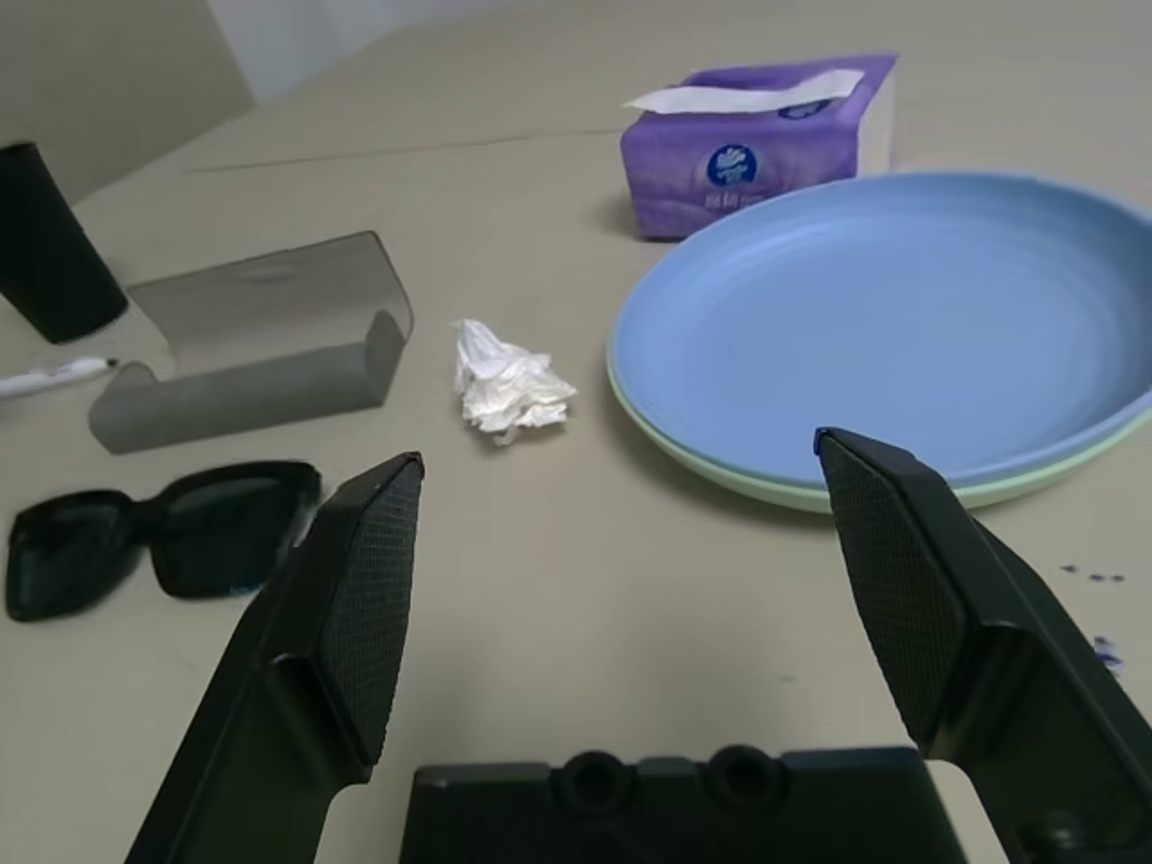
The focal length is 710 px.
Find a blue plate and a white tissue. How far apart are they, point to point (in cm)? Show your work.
Blue plate: at (958, 319), depth ≈ 28.2 cm
White tissue: at (510, 387), depth ≈ 29.2 cm
Gap in the image plane ≈ 18.2 cm
Depth gap = 29.2 - 28.2 = 1.0 cm
Straight-line distance = √(gap in the image plane² + depth gap²) = √(18.2² + 1.0²) = 18.2 cm
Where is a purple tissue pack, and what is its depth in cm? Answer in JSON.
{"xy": [697, 162], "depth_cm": 36.5}
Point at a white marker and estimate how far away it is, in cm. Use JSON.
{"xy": [42, 378], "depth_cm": 42.4}
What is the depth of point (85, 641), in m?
0.258
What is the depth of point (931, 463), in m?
0.232
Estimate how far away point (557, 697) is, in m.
0.210
